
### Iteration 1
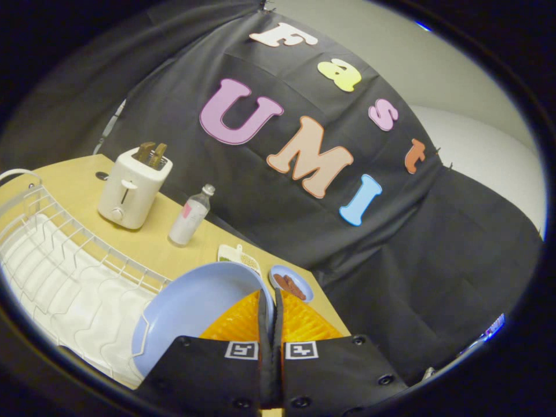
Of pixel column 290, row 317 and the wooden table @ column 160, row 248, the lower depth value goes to pixel column 290, row 317.

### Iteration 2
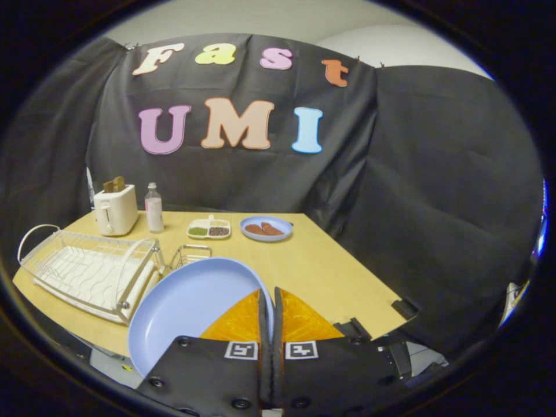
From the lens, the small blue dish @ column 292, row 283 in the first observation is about 66.4 cm away.
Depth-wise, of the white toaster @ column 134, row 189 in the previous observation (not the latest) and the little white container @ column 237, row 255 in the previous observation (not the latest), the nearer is the white toaster.
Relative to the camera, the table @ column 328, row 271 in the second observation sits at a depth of 55.0 cm.
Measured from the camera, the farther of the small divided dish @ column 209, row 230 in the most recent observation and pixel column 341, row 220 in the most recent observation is pixel column 341, row 220 in the most recent observation.
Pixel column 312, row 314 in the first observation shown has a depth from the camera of 9.6 cm.
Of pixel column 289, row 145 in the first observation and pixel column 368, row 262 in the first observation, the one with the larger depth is pixel column 368, row 262 in the first observation.
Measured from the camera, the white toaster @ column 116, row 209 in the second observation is 48.8 cm away.
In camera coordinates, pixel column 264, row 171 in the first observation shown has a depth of 83.9 cm.
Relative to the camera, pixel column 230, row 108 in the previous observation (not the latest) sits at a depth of 71.6 cm.
